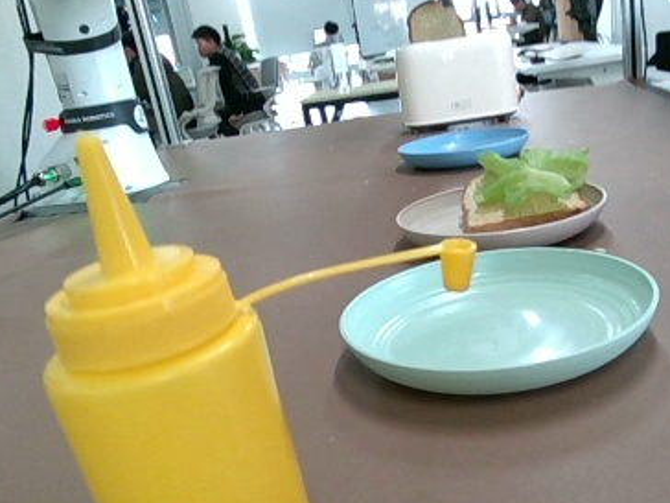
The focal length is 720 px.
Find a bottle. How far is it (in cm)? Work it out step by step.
Pixel: (159, 380)
Opposite edges: (86, 481), (285, 427)
Apparent size = √((285 − 86)² + (481 − 427)²) = 206 px
Actual size ≈ 4.4 cm
Distance from the camera = focal length × actual size / apparent size = 720 × 4.4 / 206 = 15.4 cm
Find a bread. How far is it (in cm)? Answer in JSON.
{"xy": [483, 218], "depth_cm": 65.1}
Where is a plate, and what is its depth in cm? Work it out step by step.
Pixel: (543, 315)
Opposite edges: (341, 334), (653, 310)
Apparent size = √((653 − 341)² + (334 − 310)²) = 313 px
Actual size ≈ 18.7 cm
Distance from the camera = focal length × actual size / apparent size = 720 × 18.7 / 313 = 43.0 cm
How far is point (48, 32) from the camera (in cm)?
105.3
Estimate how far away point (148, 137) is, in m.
1.18
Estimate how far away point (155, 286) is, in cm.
14.4
